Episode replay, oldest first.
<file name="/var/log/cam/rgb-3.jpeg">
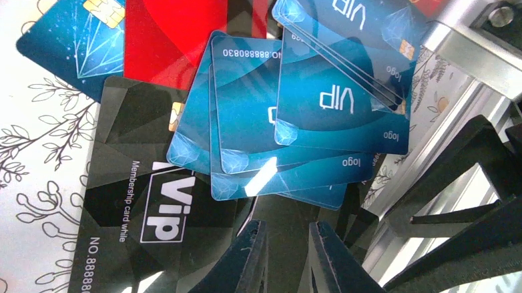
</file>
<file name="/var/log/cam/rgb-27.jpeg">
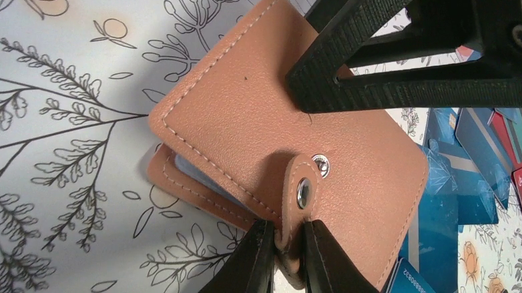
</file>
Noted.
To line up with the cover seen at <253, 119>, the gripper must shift left.
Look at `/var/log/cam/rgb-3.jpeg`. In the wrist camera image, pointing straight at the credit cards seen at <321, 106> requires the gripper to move up.
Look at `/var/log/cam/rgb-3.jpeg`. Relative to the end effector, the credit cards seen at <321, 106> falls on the right.
